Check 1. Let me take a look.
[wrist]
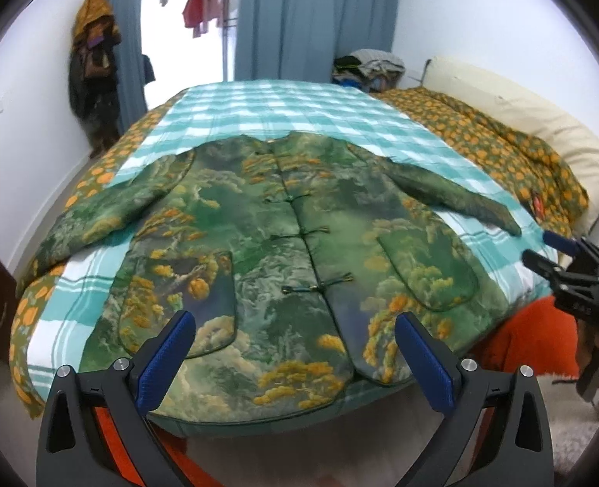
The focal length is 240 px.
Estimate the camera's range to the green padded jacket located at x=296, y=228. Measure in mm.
The depth is 341 millimetres.

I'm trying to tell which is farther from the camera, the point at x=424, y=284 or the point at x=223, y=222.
the point at x=223, y=222

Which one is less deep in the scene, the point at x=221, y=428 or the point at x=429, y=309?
Going with the point at x=221, y=428.

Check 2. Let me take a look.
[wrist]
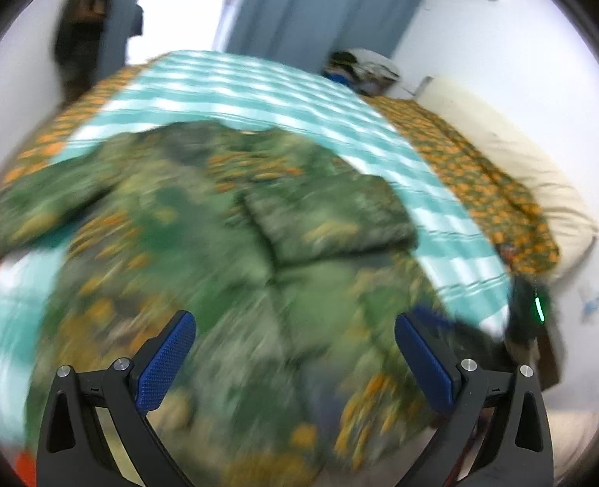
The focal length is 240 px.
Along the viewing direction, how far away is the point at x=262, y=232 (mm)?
It's about 314 millimetres away.

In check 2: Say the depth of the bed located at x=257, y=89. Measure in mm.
Estimated at 765 millimetres.

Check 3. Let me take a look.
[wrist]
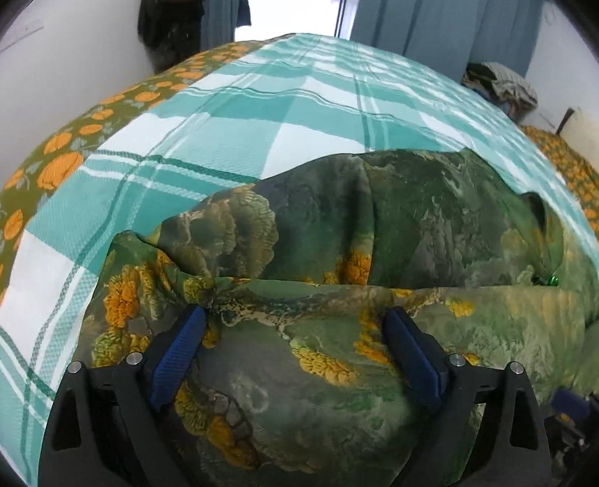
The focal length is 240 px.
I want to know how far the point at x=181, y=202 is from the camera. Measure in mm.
About 120 millimetres.

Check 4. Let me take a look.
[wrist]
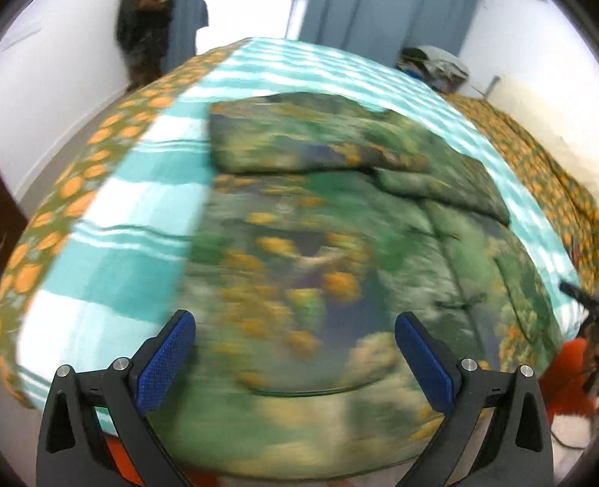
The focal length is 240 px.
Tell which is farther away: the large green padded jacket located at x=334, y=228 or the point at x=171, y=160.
The point at x=171, y=160 is deeper.

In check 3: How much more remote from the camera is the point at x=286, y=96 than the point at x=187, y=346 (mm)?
The point at x=286, y=96 sits 160 millimetres further back.

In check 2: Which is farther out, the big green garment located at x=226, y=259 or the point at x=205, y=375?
My answer is the big green garment located at x=226, y=259.

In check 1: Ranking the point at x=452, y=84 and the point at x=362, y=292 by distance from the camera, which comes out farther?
That's the point at x=452, y=84.

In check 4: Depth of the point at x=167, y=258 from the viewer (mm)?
I'd say 186 millimetres.

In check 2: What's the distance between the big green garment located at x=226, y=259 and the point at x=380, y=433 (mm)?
approx 255 millimetres

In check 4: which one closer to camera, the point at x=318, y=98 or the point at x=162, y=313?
The point at x=162, y=313 is nearer.

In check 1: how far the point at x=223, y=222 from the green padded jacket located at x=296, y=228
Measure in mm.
It comes to 110 millimetres.

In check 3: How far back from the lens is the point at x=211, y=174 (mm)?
I'd say 136 millimetres.

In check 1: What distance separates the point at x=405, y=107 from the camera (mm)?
Depth: 1221 millimetres.

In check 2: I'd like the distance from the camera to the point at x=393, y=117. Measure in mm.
1239 millimetres or so.

